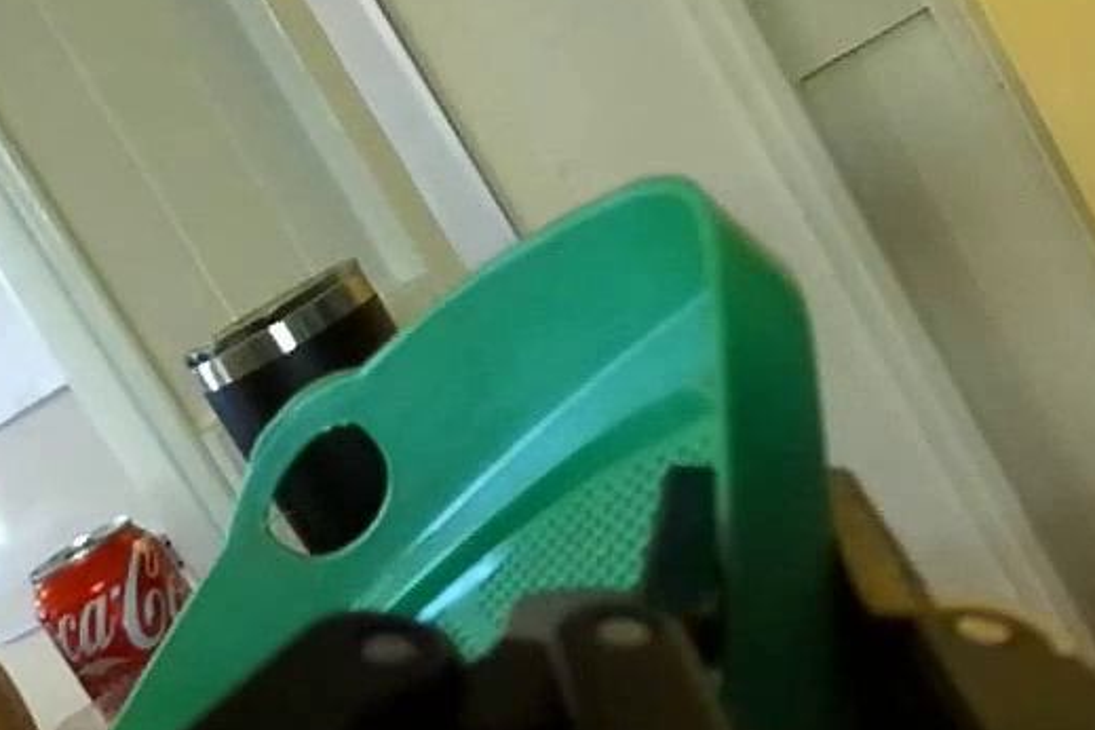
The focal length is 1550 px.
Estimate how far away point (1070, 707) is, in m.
0.117
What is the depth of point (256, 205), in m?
0.815
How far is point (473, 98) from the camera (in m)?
1.654
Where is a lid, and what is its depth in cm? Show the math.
Position in the image: (262, 336)
Edges: (195, 375), (365, 277)
Apparent size = sqrt((365 - 195)^2 + (375 - 277)^2) = 196 px
Real size: about 8.2 cm
Distance from the camera = focal length * real size / apparent size = 1550 * 8.2 / 196 = 64.8 cm
